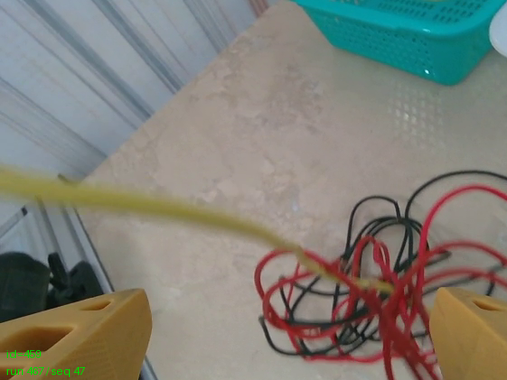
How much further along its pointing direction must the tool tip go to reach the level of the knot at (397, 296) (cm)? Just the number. 14.0
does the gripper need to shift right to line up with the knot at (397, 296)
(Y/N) Y
